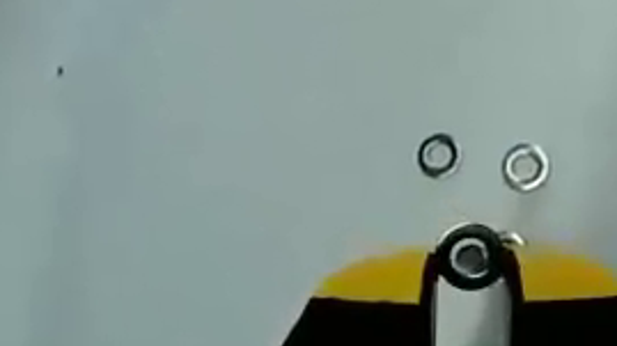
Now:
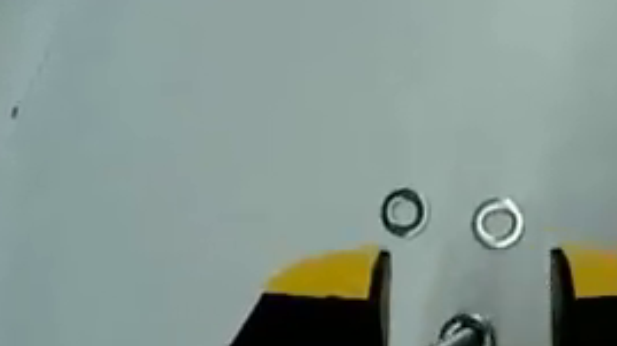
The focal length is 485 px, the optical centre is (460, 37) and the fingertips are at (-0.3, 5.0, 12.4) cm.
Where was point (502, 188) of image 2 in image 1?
[530, 137]
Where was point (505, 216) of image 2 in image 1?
[532, 161]
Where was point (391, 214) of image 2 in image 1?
[426, 157]
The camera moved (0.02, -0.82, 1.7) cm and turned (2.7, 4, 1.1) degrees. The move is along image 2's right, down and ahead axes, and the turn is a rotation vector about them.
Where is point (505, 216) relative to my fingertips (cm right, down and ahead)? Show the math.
In image 1: (532, 161)
Lens distortion: too large to triangulate
Depth by eye: about 17.5 cm
Right of the camera: about 1.7 cm
Down from the camera: about 6.8 cm
From the fingertips = (right, down, depth) - fingertips = (1.7, 6.8, 17.5) - (-0.3, 5.0, 12.4) = (2.0, 1.8, 5.1) cm
Between the fingers? no
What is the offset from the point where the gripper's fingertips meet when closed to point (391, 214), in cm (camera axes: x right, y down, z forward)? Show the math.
In image 1: (426, 157)
Lens distortion: too large to triangulate
Depth by eye: about 18.4 cm
Right of the camera: about -2.8 cm
Down from the camera: about 7.1 cm
From the fingertips = (right, down, depth) - fingertips = (-2.8, 7.1, 18.4) - (-0.3, 5.0, 12.4) = (-2.5, 2.1, 6.0) cm
Between the fingers? no
